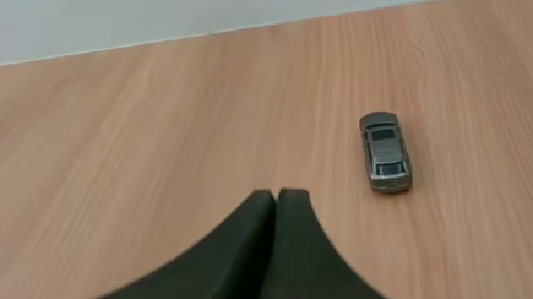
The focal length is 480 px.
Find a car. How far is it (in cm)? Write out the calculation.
Pixel: (387, 161)
Edge pixels: (364, 156), (405, 148)
Apparent size = sqrt((405 - 364)^2 + (156 - 148)^2) = 42 px
Physical size: about 2.5 cm
Depth = focal length * physical size / apparent size = 480 * 2.5 / 42 = 28.6 cm
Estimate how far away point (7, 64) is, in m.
0.53
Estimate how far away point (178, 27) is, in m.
0.50
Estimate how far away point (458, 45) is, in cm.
40.1
